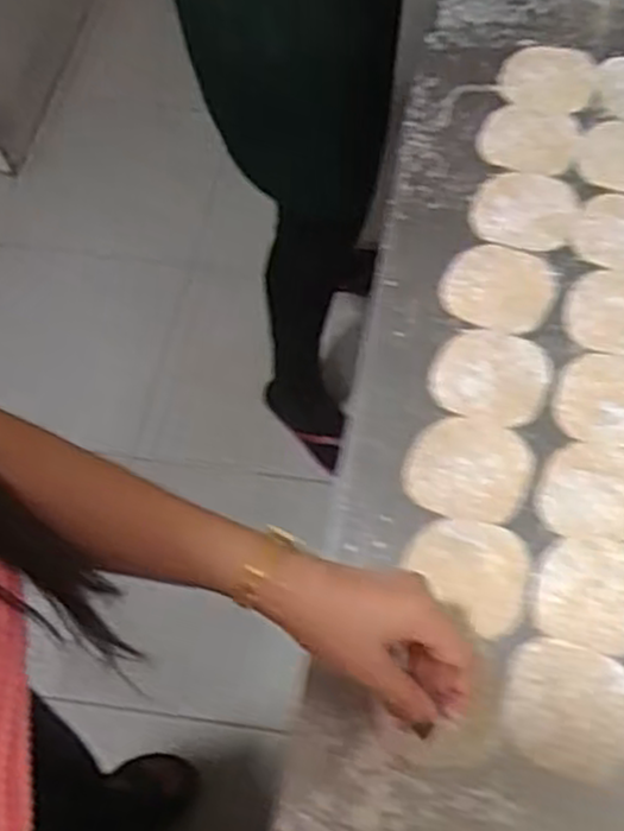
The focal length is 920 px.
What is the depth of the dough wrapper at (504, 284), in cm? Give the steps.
Edges: (437, 289), (557, 289)
Actual size ~ 9.4 cm
Size in the image = 557 - 437 = 120 px
Distance from the camera = focal length * actual size / size in the image = 920 * 9.4 / 120 = 72.1 cm
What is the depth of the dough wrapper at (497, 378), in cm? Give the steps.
Edges: (432, 364), (549, 390)
Actual size ~ 8.9 cm
Size in the image = sqrt((549 - 432)**2 + (390 - 364)**2) = 120 px
Distance from the camera = focal length * actual size / size in the image = 920 * 8.9 / 120 = 68.2 cm
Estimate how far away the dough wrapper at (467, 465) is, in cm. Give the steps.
Edges: (401, 472), (534, 472)
Actual size ~ 9.3 cm
Size in the image = 534 - 401 = 133 px
Distance from the camera = focal length * actual size / size in the image = 920 * 9.3 / 133 = 64.3 cm
